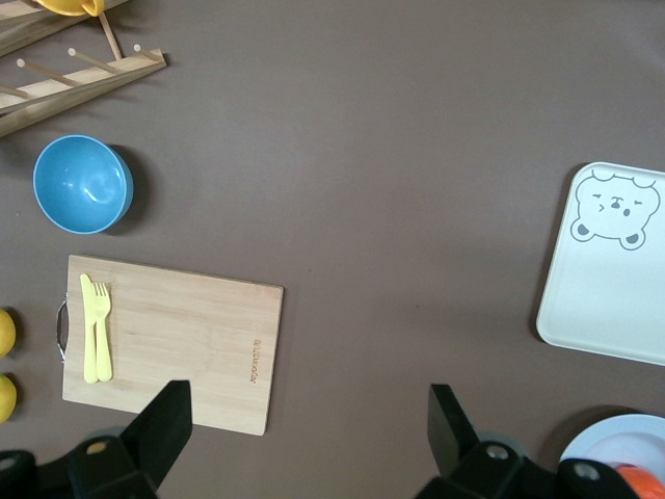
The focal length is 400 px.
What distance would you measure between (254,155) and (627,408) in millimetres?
669

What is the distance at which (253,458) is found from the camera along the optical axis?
2.116ft

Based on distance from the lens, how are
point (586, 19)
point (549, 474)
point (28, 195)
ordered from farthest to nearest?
point (28, 195) → point (586, 19) → point (549, 474)

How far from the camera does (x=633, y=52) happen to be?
535 millimetres

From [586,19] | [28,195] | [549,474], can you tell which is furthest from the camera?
[28,195]

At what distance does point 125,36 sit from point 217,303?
1.327 feet

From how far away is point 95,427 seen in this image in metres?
0.654

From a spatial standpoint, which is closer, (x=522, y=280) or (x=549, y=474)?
(x=549, y=474)

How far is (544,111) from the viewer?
55.1 cm

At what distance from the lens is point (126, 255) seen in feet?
2.011

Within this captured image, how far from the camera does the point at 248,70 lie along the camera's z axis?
56.7 cm

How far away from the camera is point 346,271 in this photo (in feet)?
1.956

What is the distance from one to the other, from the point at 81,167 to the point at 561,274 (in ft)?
2.328

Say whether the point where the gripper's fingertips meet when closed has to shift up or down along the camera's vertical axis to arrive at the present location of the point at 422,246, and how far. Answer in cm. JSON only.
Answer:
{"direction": "up", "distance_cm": 7.2}

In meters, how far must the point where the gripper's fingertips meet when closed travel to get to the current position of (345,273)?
0.434

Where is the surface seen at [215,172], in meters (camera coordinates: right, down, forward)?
(-0.176, -0.120, 0.589)

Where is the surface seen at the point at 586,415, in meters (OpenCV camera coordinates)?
(0.379, 0.244, 0.603)

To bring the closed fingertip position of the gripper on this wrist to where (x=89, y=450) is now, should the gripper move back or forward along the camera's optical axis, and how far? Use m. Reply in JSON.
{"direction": "back", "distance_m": 0.061}

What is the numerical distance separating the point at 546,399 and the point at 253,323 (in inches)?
17.96

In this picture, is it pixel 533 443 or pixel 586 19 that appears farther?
pixel 533 443

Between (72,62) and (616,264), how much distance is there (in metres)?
0.837

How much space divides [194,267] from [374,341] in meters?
0.294

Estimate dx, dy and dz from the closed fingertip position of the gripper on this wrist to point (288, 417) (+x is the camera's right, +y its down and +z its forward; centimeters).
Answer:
(-6.4, 19.5, 46.8)

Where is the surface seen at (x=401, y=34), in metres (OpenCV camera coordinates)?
(0.090, -0.300, 0.549)

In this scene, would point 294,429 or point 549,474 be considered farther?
point 294,429

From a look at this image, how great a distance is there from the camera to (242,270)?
1.984 feet

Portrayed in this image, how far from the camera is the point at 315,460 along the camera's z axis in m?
0.639
